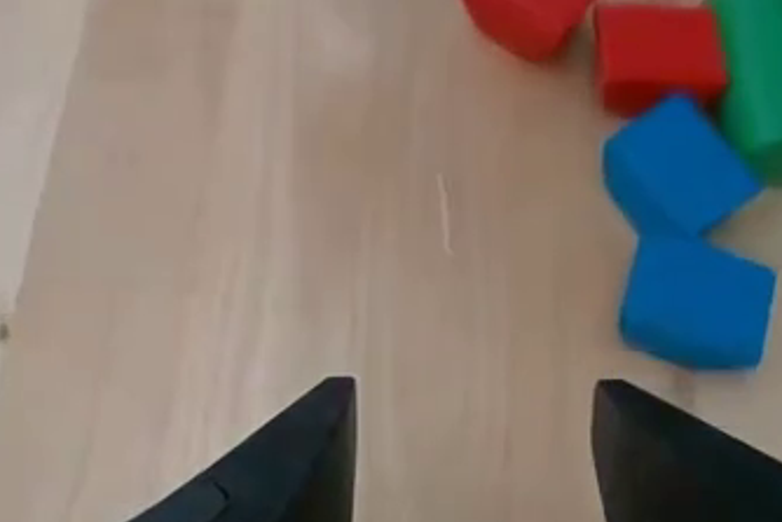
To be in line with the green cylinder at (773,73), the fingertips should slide 0.099 m right.
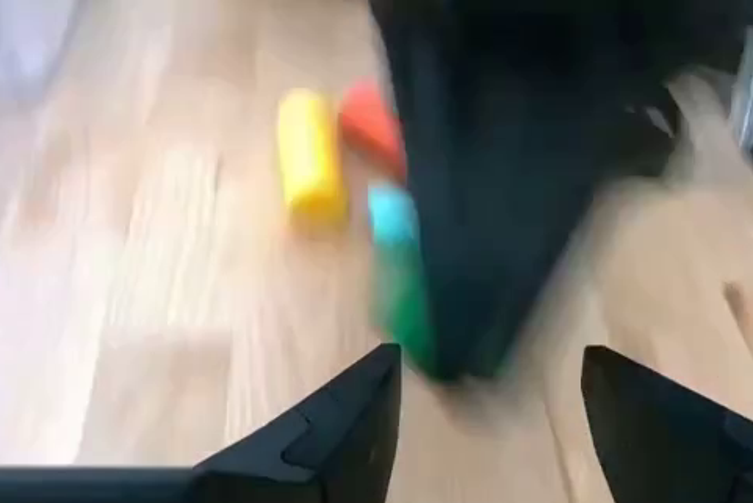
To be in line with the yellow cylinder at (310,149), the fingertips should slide 0.077 m left.
